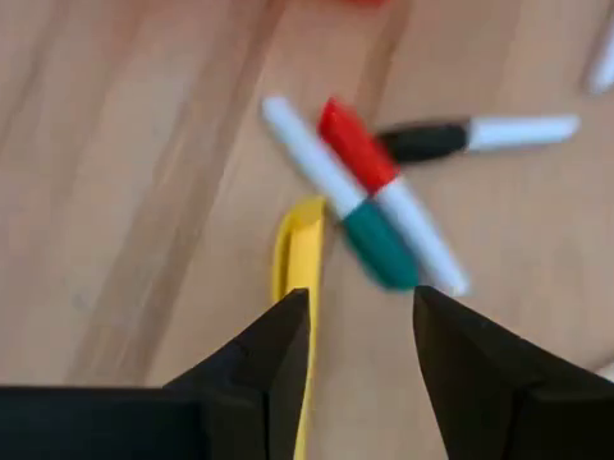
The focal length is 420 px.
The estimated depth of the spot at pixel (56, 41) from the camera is 0.15 m.
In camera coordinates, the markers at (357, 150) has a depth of 0.15 m.
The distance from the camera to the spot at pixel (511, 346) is 0.07 m.
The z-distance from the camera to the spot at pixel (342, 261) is 0.16 m.
